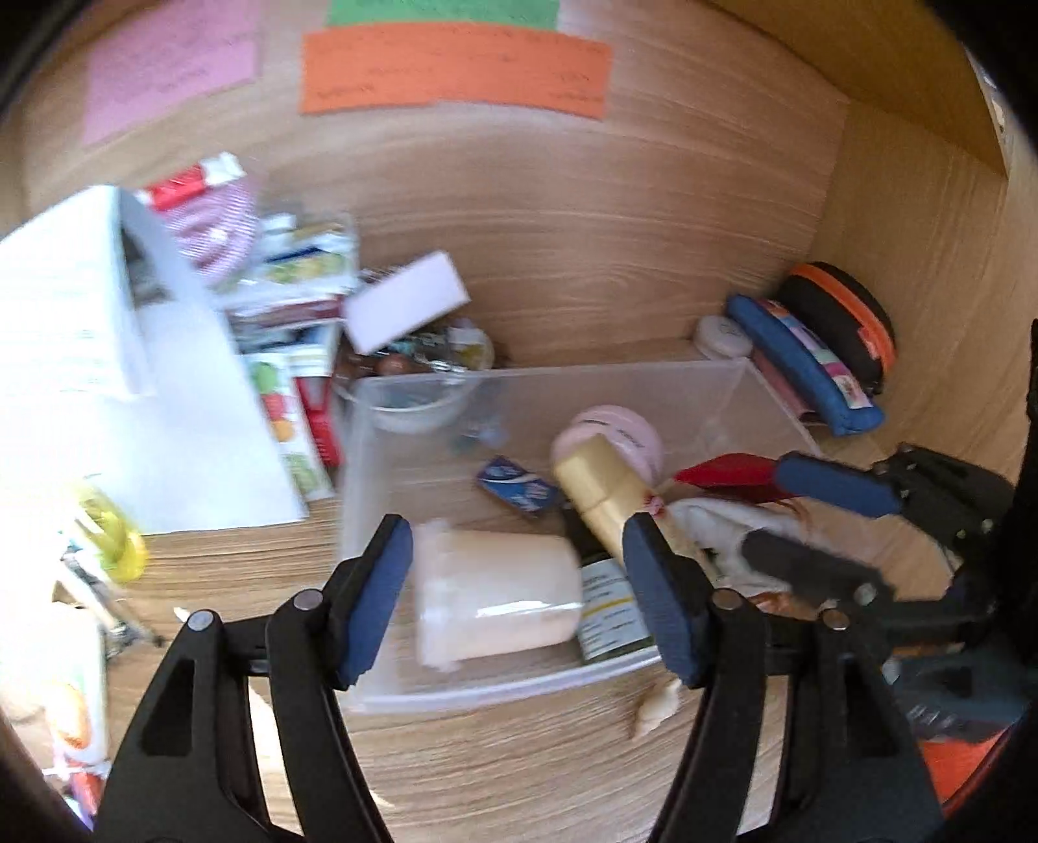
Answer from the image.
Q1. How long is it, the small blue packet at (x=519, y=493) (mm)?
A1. 51 mm

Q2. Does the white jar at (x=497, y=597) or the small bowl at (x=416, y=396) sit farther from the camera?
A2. the small bowl

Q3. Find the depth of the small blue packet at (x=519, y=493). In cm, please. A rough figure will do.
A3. 24 cm

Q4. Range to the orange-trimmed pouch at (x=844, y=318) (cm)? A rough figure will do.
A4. 29 cm

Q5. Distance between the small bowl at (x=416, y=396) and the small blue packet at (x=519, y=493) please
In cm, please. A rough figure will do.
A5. 8 cm

